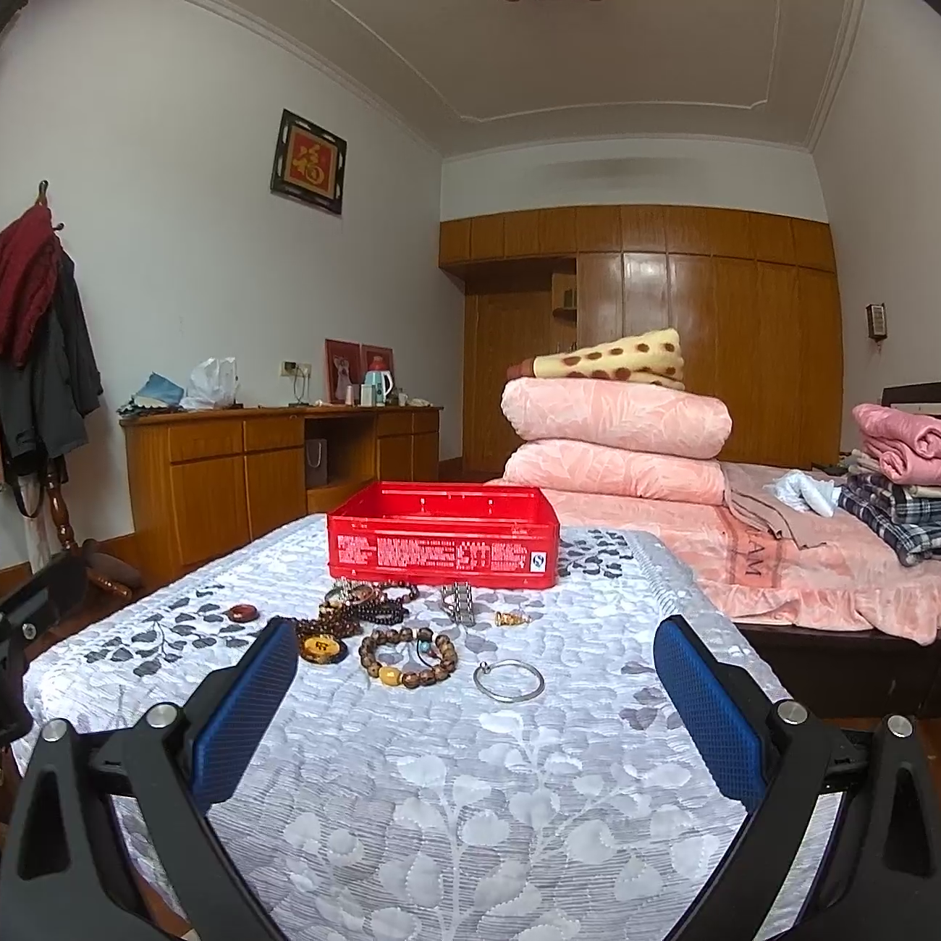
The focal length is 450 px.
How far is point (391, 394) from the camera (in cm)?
283.9
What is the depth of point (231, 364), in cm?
175.2
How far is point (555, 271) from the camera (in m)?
3.807
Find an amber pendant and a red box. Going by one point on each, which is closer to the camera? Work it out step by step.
Amber pendant: at (318, 646), depth ≈ 31.0 cm
Red box: at (444, 533), depth ≈ 44.5 cm
Compare the depths: 31.0 < 44.5
Answer: amber pendant
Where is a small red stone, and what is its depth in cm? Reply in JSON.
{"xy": [242, 612], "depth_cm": 35.5}
